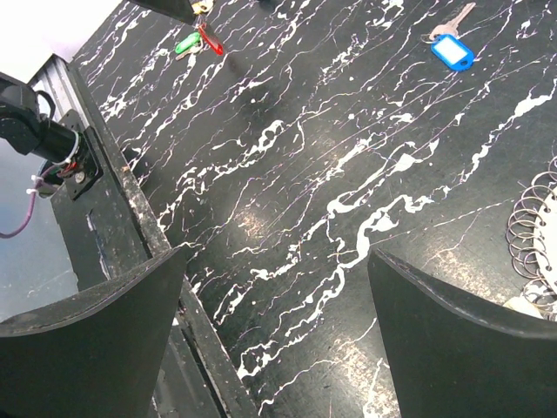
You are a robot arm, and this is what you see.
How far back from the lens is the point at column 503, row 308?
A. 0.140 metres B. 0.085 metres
B
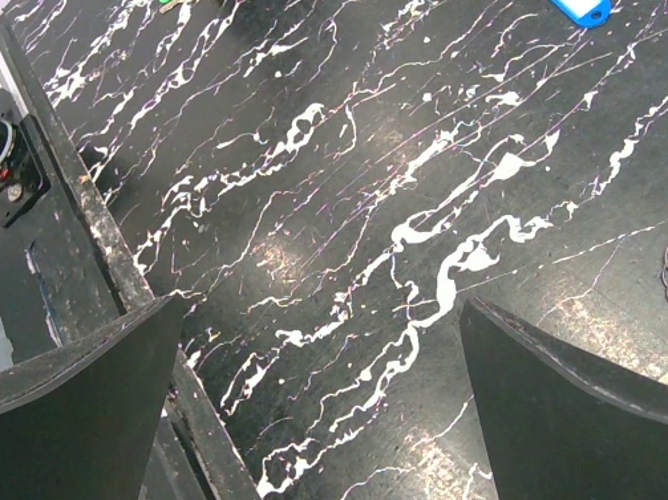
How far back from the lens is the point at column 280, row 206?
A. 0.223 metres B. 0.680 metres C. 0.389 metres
C
